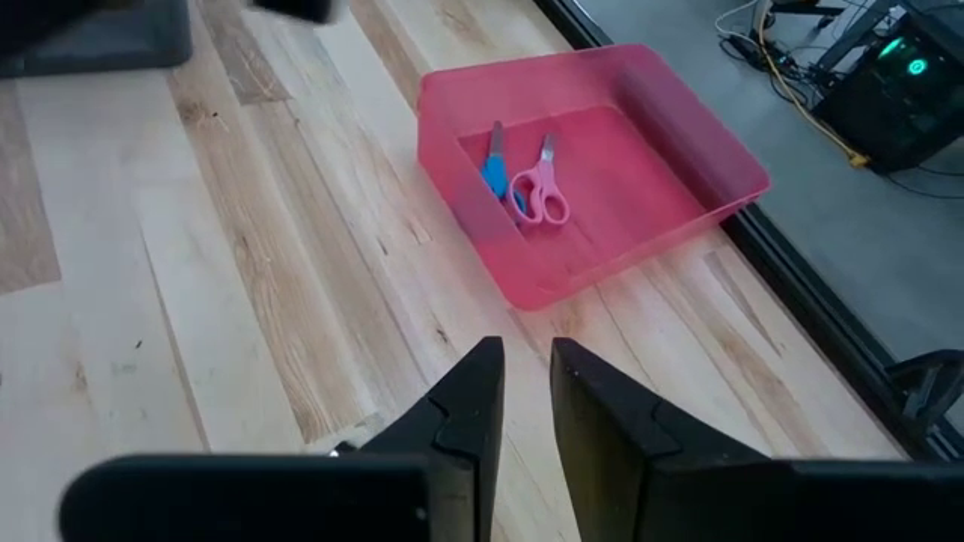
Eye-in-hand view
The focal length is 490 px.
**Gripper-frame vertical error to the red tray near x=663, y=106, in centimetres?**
Up 4.2 centimetres.

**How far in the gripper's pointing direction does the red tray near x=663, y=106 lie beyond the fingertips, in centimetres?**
40.6 centimetres.

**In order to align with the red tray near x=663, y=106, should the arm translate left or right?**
Right.

